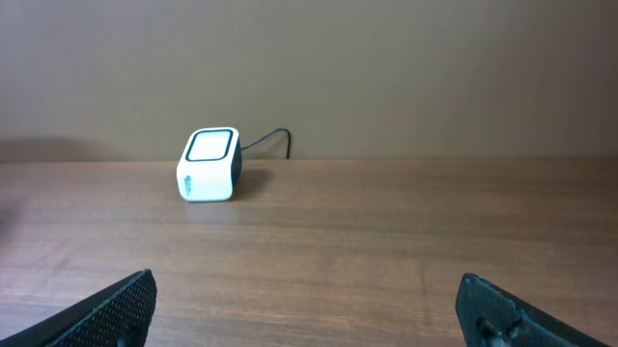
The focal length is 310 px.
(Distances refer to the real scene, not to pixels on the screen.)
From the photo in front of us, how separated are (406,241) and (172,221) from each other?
332 mm

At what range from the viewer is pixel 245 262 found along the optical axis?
372 millimetres

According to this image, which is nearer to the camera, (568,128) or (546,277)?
(546,277)

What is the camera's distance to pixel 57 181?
0.62m

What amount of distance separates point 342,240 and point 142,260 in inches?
9.88

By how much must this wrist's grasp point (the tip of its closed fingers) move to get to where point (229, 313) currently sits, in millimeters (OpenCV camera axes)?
(-76, 105, 213)

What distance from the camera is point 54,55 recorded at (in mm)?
614

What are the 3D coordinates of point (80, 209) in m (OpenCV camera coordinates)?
(-0.374, 0.062, 0.515)

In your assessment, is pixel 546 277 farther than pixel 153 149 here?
No

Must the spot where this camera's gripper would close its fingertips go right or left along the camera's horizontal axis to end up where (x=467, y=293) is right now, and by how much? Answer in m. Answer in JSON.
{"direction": "right", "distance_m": 0.046}

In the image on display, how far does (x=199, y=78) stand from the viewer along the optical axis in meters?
0.59

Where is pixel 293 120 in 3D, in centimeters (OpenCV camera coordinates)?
(-2.5, -10.1, 60.5)

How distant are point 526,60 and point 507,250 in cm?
33.5

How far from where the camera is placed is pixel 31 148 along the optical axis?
2.368 ft

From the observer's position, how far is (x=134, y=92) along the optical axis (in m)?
0.62

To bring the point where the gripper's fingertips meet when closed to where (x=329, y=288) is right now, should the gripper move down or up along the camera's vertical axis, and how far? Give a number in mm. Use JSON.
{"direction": "down", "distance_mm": 87}

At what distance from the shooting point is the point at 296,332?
0.28 metres

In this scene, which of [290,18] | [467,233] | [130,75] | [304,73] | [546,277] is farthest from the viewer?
[130,75]

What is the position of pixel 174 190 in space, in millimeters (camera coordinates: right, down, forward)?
(-232, 32, 550)

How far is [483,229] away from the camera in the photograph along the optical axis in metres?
0.40

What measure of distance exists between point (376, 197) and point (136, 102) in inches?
20.13

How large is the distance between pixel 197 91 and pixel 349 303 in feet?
1.59

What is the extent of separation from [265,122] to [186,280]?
1.135 ft

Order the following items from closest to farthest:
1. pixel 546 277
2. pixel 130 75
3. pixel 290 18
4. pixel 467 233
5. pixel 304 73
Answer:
1. pixel 546 277
2. pixel 467 233
3. pixel 290 18
4. pixel 304 73
5. pixel 130 75

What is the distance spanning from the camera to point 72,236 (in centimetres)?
44.7

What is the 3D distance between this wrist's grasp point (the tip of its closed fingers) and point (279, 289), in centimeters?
25.5
